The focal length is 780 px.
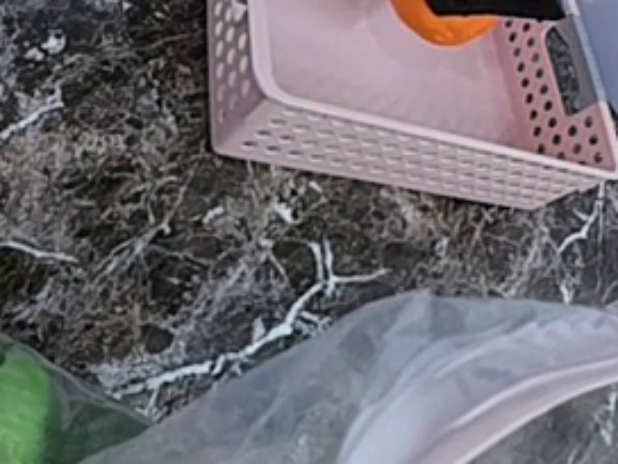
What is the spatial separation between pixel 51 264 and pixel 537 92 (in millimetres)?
392

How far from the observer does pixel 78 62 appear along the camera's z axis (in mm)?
415

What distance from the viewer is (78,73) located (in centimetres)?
41.3

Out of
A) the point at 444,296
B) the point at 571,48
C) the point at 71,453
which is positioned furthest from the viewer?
the point at 571,48

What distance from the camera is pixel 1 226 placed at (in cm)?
36.1

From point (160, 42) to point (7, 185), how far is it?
0.136 m

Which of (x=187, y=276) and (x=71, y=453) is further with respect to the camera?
(x=187, y=276)

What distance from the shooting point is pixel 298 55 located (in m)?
0.501

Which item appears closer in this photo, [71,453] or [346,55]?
[71,453]

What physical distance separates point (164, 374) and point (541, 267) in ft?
1.013

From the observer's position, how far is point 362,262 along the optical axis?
475mm

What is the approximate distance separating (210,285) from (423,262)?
155mm

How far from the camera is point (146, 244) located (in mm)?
402

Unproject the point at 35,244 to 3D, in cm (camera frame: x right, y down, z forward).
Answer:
(-13.5, 0.8, 36.9)

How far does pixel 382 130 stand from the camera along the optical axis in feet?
1.380

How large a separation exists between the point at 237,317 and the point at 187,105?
0.416 feet

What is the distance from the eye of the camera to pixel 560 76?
22.41 inches

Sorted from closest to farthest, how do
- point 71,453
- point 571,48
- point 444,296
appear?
1. point 71,453
2. point 444,296
3. point 571,48

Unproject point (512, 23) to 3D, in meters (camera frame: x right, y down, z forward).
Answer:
(0.169, -0.170, 0.615)

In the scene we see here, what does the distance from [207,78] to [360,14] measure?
5.68 inches

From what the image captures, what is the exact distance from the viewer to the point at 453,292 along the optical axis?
50.8 cm

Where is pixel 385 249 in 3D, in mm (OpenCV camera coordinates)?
(48, 11, 489)
